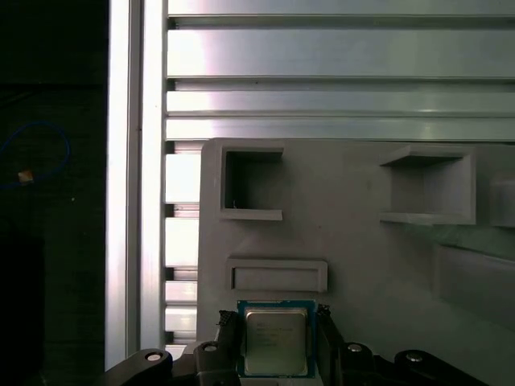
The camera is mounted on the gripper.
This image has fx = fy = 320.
need width of the grey fixture block at [245, 273]
Give it in centimetres. Answer in a sentence.
Measured across, the grey fixture block at [245, 273] comes to 1.8 centimeters.
Length of the grey fixture block at [245, 273]? Give it in centimetres. Answer in a sentence.
Tip to tip, the grey fixture block at [245, 273] measures about 5.7 centimeters.
Depth reading at the grey fixture block at [245, 273]? Give it in centimetres. Answer in a sentence.
The grey fixture block at [245, 273] is at a depth of 18.2 centimeters.
